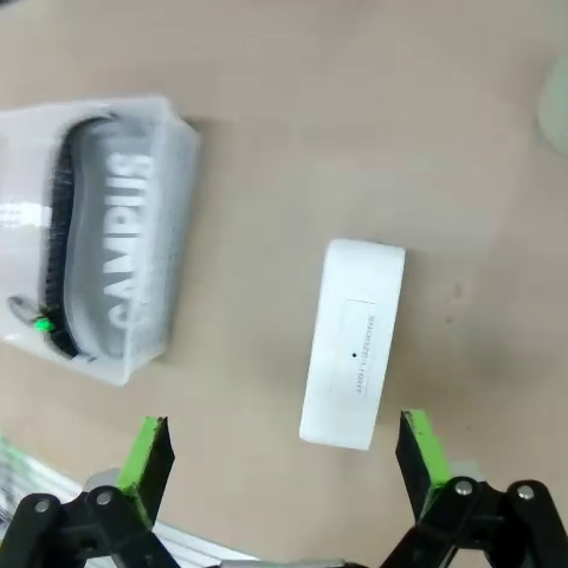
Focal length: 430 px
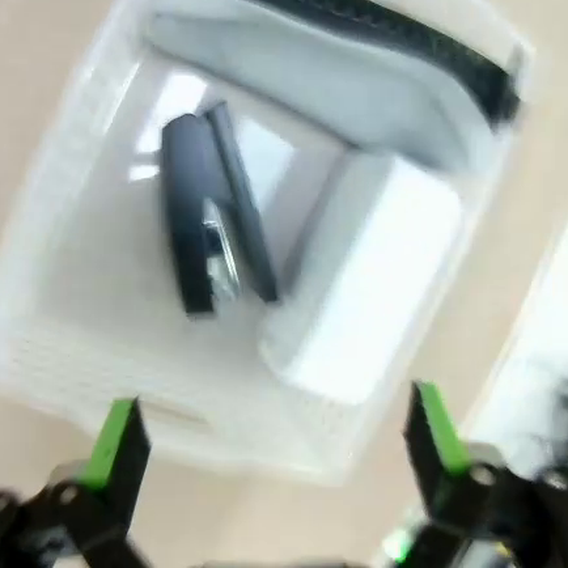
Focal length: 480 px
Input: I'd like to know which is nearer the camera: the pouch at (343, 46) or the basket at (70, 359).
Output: The pouch.
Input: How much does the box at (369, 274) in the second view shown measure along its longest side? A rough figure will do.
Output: 13 cm.
